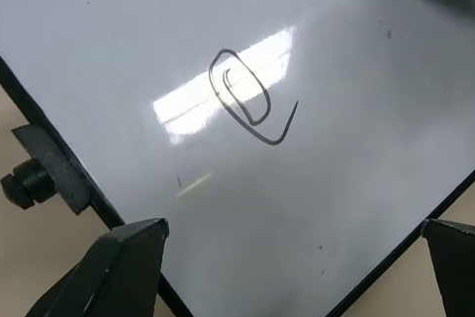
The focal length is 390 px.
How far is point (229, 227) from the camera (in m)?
0.14
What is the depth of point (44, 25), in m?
0.12
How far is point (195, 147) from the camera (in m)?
0.14
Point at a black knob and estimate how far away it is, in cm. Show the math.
Location: (31, 184)
Opposite edges: (7, 198), (47, 172)
Apparent span = √((47 - 7)² + (198 - 172)²) = 48 px
Actual span ≈ 1.3 cm
Distance from the camera = focal length · actual span / apparent span = 390 · 1.3 / 48 = 10.6 cm
